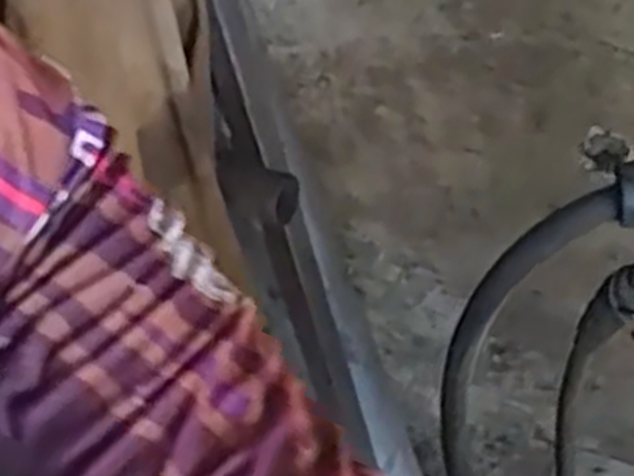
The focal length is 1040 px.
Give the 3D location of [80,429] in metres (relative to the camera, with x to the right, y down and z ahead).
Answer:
(-0.070, 0.057, 0.314)

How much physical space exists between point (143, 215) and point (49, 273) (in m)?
0.03

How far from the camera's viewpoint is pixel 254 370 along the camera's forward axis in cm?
32.5

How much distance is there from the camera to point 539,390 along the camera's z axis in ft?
2.92

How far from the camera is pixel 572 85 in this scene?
2.162ft

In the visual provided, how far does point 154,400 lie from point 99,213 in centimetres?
5.8

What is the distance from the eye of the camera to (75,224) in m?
0.32

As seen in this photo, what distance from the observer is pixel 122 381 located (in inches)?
12.31

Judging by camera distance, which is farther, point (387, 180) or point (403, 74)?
point (387, 180)

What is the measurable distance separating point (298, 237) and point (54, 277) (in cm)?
40.7

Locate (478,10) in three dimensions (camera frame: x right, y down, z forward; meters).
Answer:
(0.100, -0.141, 0.652)

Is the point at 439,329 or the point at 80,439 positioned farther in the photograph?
the point at 439,329

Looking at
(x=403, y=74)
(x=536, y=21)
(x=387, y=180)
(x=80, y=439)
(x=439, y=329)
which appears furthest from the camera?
(x=439, y=329)

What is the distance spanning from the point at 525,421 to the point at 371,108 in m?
0.34

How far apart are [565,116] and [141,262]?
425mm

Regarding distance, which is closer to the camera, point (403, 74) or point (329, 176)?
point (403, 74)

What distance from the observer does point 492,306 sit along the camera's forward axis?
1.379 feet

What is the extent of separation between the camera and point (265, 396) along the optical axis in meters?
0.32

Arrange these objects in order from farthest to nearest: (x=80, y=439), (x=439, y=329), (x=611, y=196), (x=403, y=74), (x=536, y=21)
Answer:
(x=439, y=329)
(x=403, y=74)
(x=536, y=21)
(x=611, y=196)
(x=80, y=439)

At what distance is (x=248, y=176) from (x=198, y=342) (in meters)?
0.30

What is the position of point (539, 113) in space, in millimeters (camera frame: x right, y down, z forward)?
(147, -82, 688)

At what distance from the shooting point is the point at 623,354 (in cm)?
80.7

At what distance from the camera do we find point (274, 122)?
0.71m
